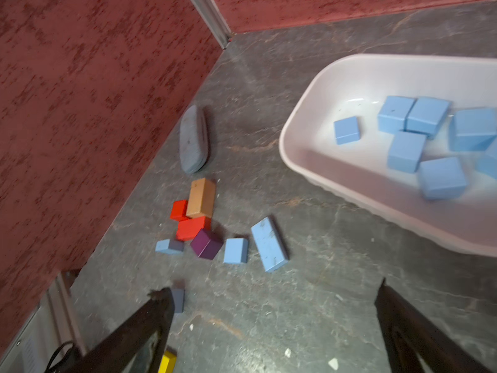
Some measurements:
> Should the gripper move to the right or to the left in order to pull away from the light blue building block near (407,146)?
Left.
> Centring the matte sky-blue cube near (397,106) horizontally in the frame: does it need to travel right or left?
Left.
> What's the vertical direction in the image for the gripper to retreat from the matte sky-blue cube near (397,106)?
Down.
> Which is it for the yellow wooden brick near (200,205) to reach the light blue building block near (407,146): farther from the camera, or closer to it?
Closer.
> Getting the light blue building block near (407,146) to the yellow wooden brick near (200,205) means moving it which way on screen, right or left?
Left.
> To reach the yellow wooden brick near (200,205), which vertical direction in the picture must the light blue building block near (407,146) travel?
Down.
